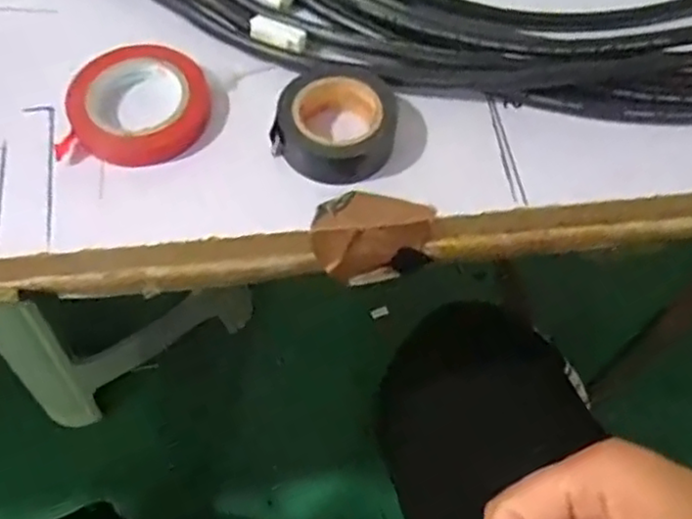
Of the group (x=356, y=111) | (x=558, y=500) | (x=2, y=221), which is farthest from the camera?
(x=356, y=111)

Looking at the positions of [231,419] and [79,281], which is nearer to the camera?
[79,281]

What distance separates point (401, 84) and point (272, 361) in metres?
0.821

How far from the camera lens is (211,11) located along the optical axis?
1.060 feet

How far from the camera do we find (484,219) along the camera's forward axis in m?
0.285

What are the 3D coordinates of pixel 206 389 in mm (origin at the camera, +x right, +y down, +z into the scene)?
(-221, 205, 1070)

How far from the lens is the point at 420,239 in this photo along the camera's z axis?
0.285 m

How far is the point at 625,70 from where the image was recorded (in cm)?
29.8

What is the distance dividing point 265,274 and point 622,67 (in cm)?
17.8

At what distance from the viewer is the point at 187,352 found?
1.068 meters

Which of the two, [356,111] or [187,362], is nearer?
[356,111]

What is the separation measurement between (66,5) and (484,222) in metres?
0.238

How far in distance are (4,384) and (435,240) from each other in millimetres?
958

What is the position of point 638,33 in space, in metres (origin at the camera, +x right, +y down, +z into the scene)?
(0.128, -0.099, 0.300)

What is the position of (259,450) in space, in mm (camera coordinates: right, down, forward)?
(-136, 302, 1068)

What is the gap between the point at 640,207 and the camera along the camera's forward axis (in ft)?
0.951

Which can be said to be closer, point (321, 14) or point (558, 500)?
point (558, 500)

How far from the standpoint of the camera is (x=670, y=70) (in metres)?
0.301

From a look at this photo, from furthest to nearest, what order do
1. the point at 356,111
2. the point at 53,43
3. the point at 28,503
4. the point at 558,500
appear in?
1. the point at 28,503
2. the point at 53,43
3. the point at 356,111
4. the point at 558,500

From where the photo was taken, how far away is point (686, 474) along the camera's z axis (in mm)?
235

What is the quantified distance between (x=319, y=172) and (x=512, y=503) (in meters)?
0.147

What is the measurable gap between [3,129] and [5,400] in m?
0.872

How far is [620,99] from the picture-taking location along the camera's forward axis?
0.985ft
